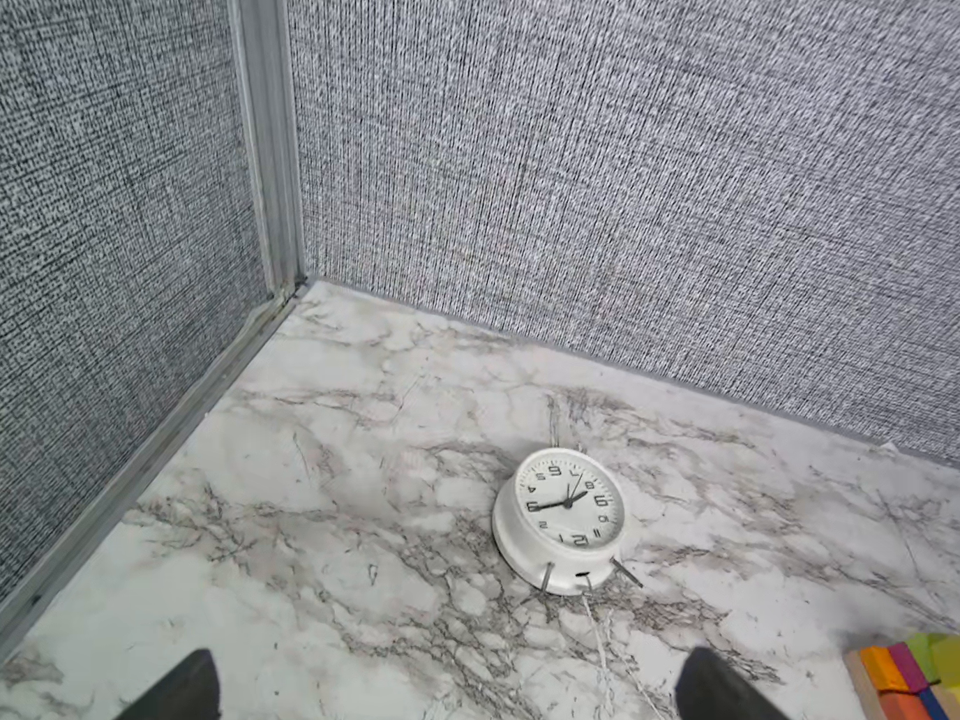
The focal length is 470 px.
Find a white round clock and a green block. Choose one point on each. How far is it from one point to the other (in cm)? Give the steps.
White round clock: at (558, 515), depth ≈ 39.4 cm
Green block: at (921, 644), depth ≈ 35.3 cm
Difference across the image ≈ 27.6 cm
Depth difference = 39.4 − 35.3 = 4.1 cm
Distance = √(difference across the image² + depth difference²) = √(27.6² + 4.1²) = 27.9 cm
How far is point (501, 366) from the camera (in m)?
0.573
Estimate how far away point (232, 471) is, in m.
0.425
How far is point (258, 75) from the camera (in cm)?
49.6
